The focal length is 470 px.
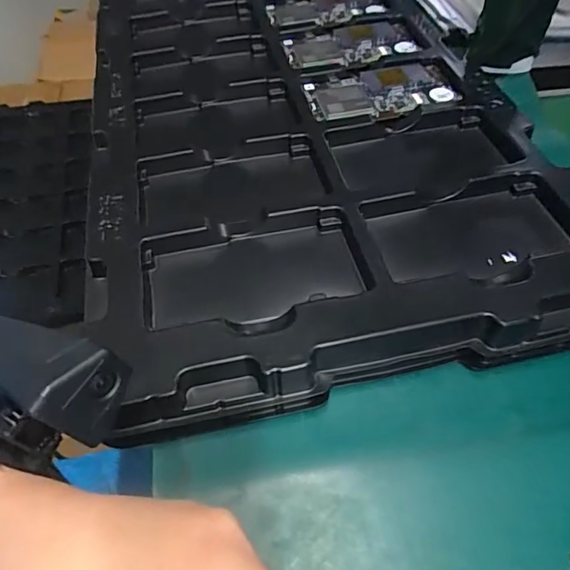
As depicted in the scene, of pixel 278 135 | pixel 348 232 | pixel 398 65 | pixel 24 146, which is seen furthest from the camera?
pixel 24 146

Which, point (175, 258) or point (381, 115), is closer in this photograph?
point (175, 258)

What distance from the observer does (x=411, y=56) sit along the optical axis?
17.03 inches

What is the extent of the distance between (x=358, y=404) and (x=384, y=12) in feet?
1.390

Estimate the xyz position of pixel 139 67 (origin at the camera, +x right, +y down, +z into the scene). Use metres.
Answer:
(-0.140, -0.209, 0.454)

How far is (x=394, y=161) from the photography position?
1.260ft

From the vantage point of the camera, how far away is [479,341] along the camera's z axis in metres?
0.264

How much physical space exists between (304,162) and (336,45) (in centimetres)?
16.2

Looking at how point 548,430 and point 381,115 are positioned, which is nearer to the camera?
point 548,430

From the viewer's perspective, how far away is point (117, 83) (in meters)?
0.424

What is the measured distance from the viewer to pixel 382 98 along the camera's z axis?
0.401 m

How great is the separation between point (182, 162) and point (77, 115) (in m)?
0.705

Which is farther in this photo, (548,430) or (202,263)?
(202,263)

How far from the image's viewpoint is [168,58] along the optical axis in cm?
46.0

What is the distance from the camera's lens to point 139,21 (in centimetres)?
49.9

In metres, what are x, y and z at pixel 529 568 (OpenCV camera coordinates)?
(0.110, 0.127, 0.212)

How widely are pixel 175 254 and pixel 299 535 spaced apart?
0.179m

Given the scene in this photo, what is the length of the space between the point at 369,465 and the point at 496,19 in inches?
15.65

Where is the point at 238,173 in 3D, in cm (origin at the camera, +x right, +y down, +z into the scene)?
(-3.6, -8.8, 37.1)

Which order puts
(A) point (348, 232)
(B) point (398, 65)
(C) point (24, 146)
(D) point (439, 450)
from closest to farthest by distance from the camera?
(D) point (439, 450) → (A) point (348, 232) → (B) point (398, 65) → (C) point (24, 146)

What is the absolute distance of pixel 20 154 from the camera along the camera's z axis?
0.830 metres

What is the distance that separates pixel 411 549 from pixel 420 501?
2.2 centimetres

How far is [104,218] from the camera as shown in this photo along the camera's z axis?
308mm
